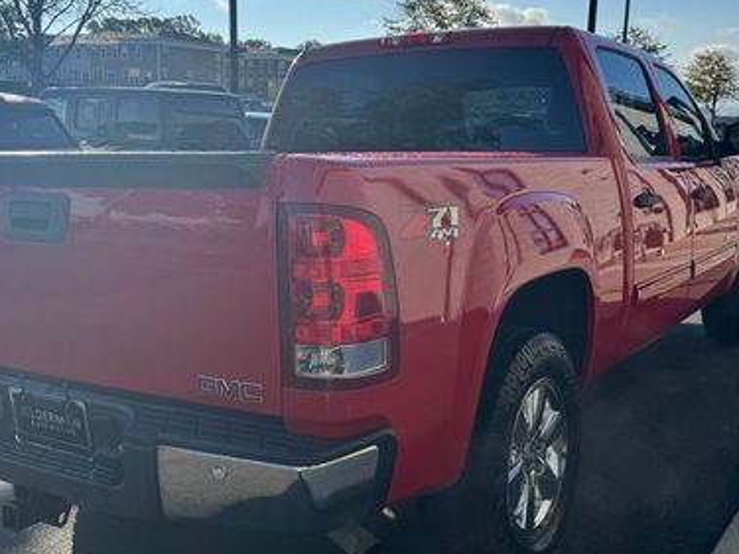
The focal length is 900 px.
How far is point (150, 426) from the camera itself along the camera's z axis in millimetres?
2467

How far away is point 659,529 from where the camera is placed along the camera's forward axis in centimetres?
364

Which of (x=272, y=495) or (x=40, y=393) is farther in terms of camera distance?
(x=40, y=393)

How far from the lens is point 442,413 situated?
102 inches

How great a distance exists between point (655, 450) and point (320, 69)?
2525mm

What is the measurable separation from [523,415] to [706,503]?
132 centimetres

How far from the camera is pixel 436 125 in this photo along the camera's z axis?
13.3 ft

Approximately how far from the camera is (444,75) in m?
4.05

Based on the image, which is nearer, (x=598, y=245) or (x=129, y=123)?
(x=598, y=245)

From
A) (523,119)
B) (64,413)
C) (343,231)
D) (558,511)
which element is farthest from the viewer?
(523,119)

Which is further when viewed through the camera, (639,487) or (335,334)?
(639,487)

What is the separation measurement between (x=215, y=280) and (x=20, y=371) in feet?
2.85

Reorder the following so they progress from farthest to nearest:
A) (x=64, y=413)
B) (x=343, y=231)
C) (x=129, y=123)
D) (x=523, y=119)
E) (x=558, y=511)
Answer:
(x=129, y=123) → (x=523, y=119) → (x=558, y=511) → (x=64, y=413) → (x=343, y=231)

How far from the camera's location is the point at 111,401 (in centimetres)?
258

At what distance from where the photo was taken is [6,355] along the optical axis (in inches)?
113

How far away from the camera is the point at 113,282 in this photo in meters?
2.58

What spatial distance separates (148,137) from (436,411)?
1135 centimetres

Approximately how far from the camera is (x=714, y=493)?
13.0ft

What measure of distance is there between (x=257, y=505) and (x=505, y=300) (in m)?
1.02

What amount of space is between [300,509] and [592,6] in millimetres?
13938

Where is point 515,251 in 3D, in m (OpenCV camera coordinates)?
(0.47, -0.08, 2.85)

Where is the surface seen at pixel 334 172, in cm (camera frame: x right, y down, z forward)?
(-9, -26, 225)

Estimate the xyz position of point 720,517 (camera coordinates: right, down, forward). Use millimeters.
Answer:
(1468, 1004, 3748)
